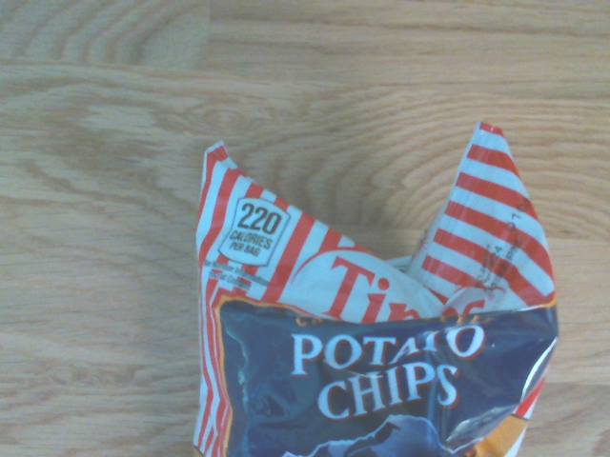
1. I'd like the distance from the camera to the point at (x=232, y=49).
20.1 centimeters.
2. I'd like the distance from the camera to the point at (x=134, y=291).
19.3 centimeters.
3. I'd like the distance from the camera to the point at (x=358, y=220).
19.9 centimeters.
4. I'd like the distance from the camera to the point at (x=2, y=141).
19.4 centimeters.
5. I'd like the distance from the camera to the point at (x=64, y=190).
19.4 centimeters.
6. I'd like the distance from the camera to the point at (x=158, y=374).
19.1 centimeters.
